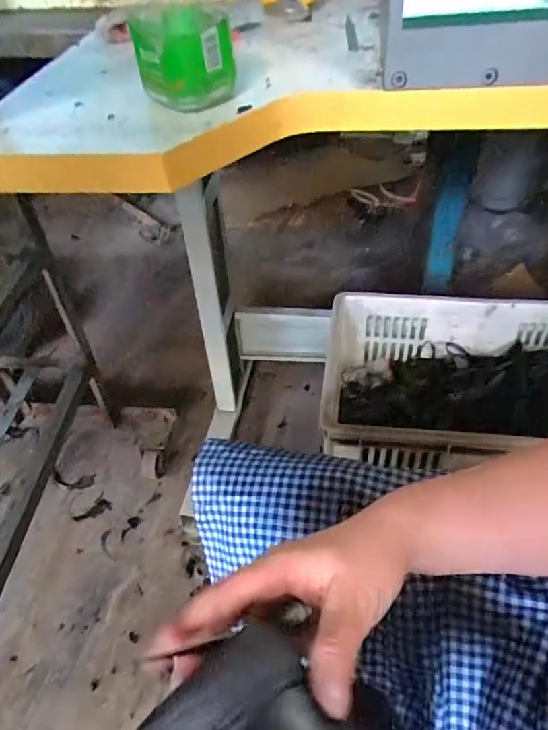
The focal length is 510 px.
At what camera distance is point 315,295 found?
5.415 ft

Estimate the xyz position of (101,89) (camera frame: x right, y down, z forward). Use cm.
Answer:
(-19.4, -31.1, 58.3)

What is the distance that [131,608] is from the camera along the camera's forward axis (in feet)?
2.899

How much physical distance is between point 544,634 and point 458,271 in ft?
4.504

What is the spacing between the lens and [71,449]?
1.094 m

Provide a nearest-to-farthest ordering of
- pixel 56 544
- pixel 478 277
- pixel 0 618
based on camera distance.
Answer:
pixel 0 618 < pixel 56 544 < pixel 478 277

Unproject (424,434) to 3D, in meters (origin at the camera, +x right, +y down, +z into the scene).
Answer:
(0.205, 0.094, 0.697)

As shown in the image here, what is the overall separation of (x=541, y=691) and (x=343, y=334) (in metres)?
0.735

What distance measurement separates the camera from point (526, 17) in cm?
43.7

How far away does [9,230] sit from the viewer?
52.29 inches

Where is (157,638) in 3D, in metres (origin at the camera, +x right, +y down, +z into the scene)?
(-0.194, 0.453, 0.842)

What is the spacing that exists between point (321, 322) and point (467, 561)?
29.46 inches

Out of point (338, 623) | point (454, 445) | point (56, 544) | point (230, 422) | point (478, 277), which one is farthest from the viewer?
point (478, 277)

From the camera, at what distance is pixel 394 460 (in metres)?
0.727

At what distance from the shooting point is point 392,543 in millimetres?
294

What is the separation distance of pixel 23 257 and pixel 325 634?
138.9 centimetres

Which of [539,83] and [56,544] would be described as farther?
[56,544]

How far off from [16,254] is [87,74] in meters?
0.867

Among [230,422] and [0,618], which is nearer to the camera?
[0,618]

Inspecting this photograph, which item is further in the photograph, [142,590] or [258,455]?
[142,590]

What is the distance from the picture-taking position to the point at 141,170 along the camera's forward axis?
46.1cm

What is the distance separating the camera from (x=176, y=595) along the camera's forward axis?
0.893 meters

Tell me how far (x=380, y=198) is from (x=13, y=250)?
1.325m
